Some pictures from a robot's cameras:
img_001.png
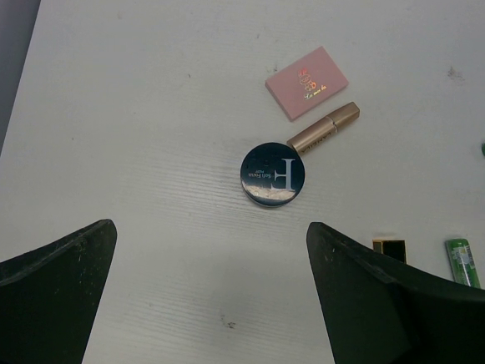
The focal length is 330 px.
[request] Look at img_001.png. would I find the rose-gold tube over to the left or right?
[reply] right
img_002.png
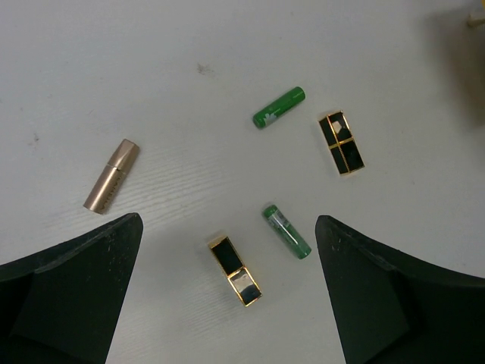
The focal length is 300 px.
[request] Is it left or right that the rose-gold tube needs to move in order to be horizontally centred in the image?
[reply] right
